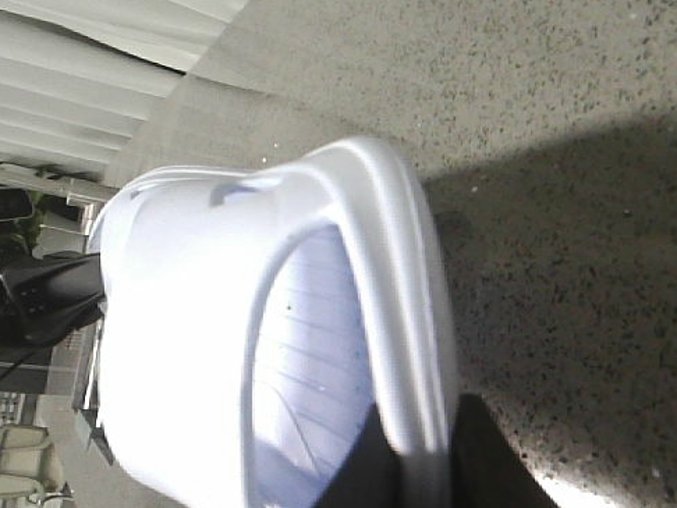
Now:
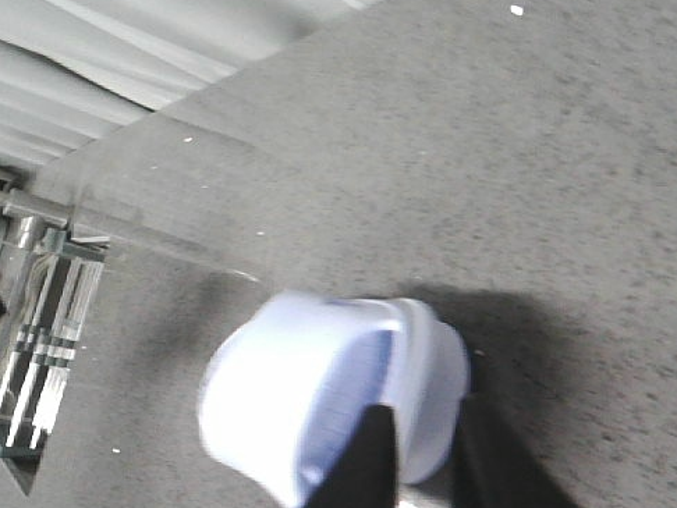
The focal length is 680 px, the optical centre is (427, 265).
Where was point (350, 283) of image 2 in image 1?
hidden
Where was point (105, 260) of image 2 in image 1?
hidden
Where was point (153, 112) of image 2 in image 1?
[185, 74]
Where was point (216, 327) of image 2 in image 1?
hidden
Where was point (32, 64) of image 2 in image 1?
[62, 41]
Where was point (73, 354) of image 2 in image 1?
hidden
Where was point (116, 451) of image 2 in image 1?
hidden
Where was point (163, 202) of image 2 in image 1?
[198, 153]
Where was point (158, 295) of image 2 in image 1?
hidden
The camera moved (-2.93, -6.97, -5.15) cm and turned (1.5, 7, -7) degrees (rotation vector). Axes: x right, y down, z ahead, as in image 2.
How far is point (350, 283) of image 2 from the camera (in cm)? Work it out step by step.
In image 1: hidden, so can't triangulate
Estimated depth ≈ 43.9 cm
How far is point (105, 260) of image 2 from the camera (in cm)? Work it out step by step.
In image 1: hidden, so can't triangulate
Estimated depth ≈ 90.2 cm
